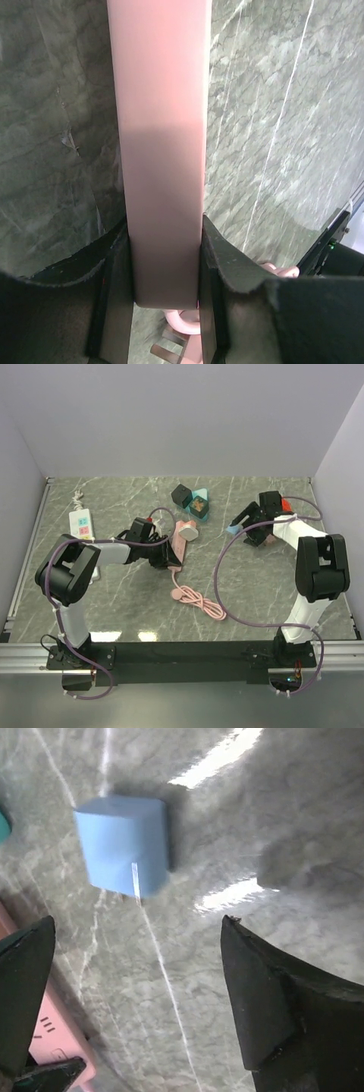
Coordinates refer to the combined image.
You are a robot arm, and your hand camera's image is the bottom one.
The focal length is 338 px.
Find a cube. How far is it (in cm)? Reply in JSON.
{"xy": [122, 844], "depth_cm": 15.3}
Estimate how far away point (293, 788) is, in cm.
13.0
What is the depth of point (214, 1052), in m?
0.243
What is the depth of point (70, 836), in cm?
21.3
